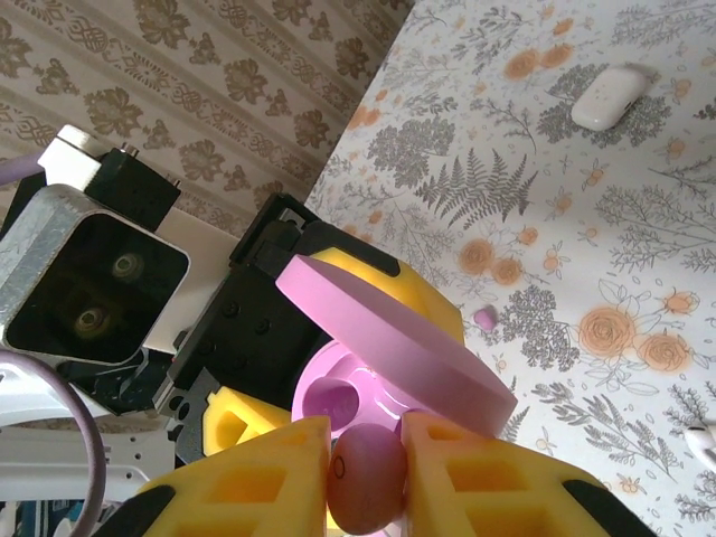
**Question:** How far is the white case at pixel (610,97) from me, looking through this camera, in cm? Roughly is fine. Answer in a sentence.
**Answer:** The white case at pixel (610,97) sits about 39 cm away.

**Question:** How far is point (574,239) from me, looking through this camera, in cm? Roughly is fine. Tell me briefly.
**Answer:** 39 cm.

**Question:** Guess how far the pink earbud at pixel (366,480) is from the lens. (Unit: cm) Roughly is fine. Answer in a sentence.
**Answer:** I'd say 8 cm.

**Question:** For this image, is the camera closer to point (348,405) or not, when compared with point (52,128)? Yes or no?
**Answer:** Yes.

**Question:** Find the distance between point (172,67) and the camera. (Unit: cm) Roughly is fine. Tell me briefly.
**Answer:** Close to 62 cm.

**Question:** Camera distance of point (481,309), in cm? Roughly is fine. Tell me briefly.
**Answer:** Close to 43 cm.

